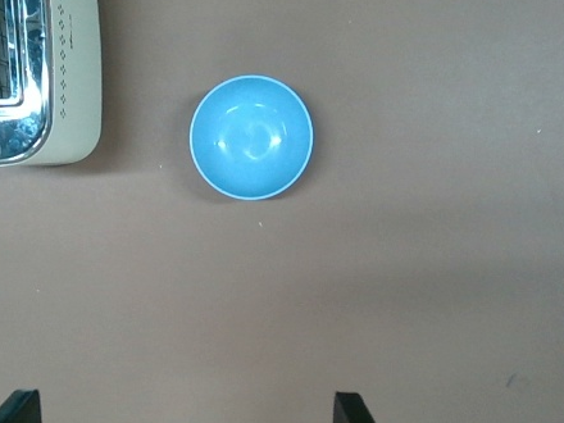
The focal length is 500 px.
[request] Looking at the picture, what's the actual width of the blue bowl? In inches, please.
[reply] 5.4 in.
